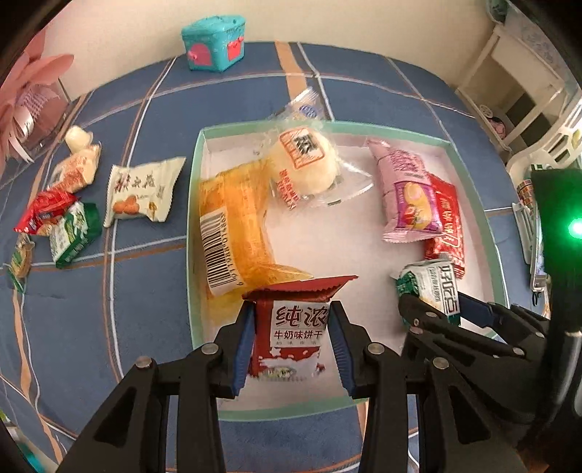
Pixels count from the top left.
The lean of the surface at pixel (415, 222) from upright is 47 deg.
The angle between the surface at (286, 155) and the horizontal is 56 deg.
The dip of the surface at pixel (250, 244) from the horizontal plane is 7 deg.
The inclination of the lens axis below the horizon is 70 deg.
